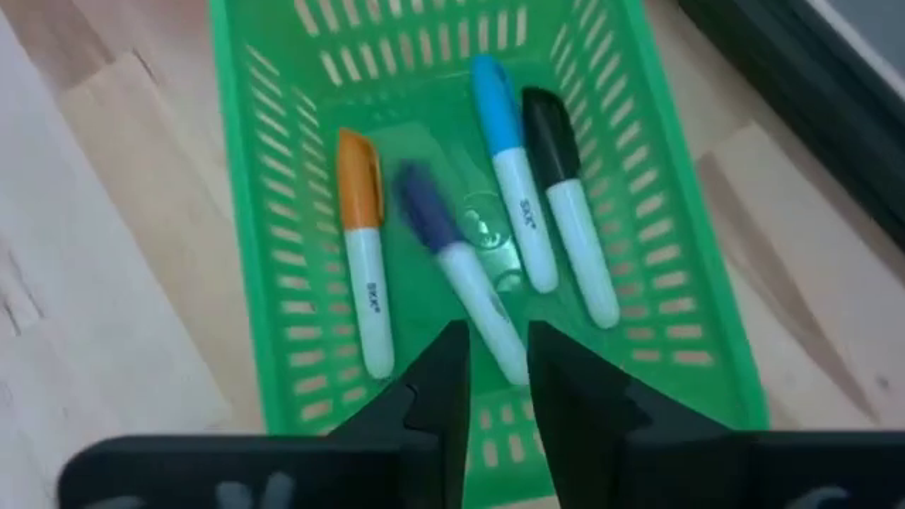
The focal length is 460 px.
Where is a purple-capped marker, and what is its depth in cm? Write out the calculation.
Location: (422, 204)
Opposite edges: (402, 166), (524, 385)
Apparent size = sqrt((524 - 402)^2 + (385 - 166)^2) = 251 px
Physical size: about 9.0 cm
Distance = focal length * physical size / apparent size = 460 * 9.0 / 251 = 16.5 cm
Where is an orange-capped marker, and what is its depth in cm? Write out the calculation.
Location: (357, 153)
Opposite edges: (354, 133), (381, 378)
Apparent size = sqrt((381 - 354)^2 + (378 - 133)^2) = 246 px
Physical size: about 8.7 cm
Distance = focal length * physical size / apparent size = 460 * 8.7 / 246 = 16.3 cm
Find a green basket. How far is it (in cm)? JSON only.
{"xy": [331, 64], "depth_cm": 16.1}
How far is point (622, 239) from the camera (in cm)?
14.6
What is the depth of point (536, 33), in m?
0.163
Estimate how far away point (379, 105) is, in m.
0.177
